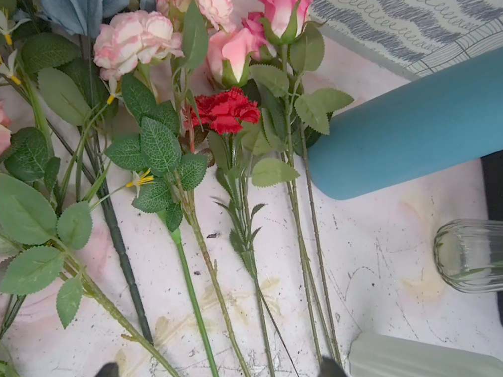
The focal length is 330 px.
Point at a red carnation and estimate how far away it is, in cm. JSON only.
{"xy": [228, 109], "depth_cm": 31.0}
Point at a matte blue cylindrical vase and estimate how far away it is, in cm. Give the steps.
Position in the image: (463, 113)
Endpoints: (413, 82), (445, 168)
Span in the image = sqrt((445 - 413)^2 + (168 - 82)^2) = 92 px
Physical span: about 8.0 cm
Distance from the camera = focal length * physical span / span in the image = 330 * 8.0 / 92 = 28.7 cm
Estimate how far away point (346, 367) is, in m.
0.40
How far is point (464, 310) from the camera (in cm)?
52.8
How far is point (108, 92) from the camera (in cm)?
29.0
